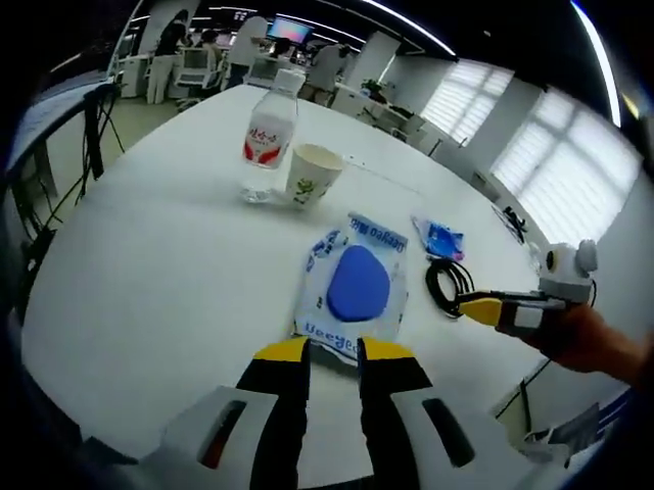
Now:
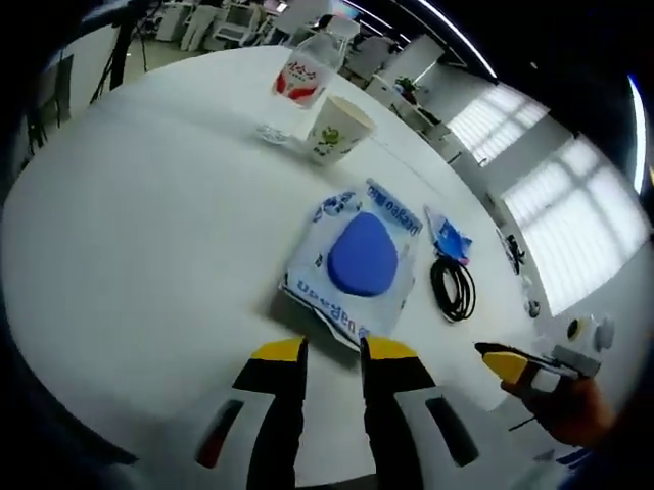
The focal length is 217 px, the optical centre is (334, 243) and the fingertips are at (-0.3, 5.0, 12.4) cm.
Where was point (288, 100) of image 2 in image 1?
[259, 165]
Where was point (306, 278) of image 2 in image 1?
[311, 320]
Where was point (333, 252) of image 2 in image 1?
[330, 291]
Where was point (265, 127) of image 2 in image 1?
[246, 189]
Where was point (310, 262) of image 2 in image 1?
[312, 306]
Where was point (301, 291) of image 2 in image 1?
[309, 332]
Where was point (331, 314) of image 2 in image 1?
[336, 345]
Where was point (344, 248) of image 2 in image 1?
[339, 284]
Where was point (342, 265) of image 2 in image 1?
[340, 300]
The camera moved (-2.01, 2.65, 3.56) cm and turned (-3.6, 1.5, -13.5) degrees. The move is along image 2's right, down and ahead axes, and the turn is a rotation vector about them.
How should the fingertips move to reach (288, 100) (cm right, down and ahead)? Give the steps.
Match in image 1: (259, 165)
Lens distortion: too large to triangulate
Depth ≈ 19.2 cm
Right of the camera ≈ -4.9 cm
Down from the camera ≈ -15.3 cm
Offset = (right, down, depth) − fingertips = (-4.9, -15.3, 19.2) − (-0.3, 5.0, 12.4) = (-4.6, -20.3, 6.8) cm
If I closed now, would that point be between the fingertips? no
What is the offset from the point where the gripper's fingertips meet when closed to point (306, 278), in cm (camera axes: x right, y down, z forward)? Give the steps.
Match in image 1: (311, 320)
Lens distortion: too large to triangulate
Depth ≈ 15.8 cm
Right of the camera = (x − centre x) × depth / focal length = (306 − 334) × 15.8 / 217 = -2.0 cm
Down from the camera = (y − centre y) × depth / focal length = (278 − 243) × 15.8 / 217 = 2.5 cm
Offset = (right, down, depth) − fingertips = (-2.0, 2.5, 15.8) − (-0.3, 5.0, 12.4) = (-1.7, -2.5, 3.4) cm
If I closed now, would that point be between the fingertips? no
